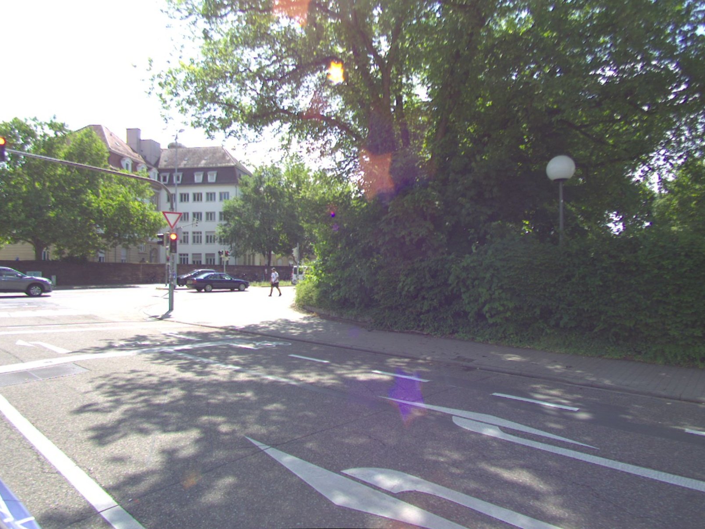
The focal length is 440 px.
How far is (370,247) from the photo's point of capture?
42.9 ft

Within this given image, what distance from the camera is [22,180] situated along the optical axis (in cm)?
4341

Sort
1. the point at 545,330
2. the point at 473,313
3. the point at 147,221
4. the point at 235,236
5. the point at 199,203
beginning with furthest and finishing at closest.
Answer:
1. the point at 199,203
2. the point at 235,236
3. the point at 147,221
4. the point at 473,313
5. the point at 545,330

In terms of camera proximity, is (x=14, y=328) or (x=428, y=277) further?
(x=14, y=328)

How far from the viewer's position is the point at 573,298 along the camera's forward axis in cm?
855

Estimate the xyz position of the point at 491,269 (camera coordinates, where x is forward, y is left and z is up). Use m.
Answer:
(9.85, -3.07, -0.10)

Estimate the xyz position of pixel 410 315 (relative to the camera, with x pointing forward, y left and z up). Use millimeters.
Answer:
(11042, -1458, -1233)

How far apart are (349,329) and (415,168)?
4.36 metres

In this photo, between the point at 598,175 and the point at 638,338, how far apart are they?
6.69 m

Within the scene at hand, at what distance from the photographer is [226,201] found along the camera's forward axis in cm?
6310

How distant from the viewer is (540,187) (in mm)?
11041

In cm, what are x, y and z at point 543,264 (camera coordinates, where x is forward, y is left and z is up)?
(889, -381, 1)

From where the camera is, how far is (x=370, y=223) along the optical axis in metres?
11.8

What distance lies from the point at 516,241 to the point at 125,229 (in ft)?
136

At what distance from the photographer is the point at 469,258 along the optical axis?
9933 millimetres

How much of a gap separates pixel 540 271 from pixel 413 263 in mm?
3199

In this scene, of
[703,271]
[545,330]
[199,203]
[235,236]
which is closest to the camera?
[703,271]

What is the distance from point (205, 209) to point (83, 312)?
2234 inches

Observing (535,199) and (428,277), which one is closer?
(428,277)

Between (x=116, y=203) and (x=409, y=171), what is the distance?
38742 millimetres

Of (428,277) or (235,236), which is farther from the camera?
(235,236)

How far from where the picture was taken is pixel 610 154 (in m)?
12.4

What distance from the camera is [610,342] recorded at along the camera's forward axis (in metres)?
8.26
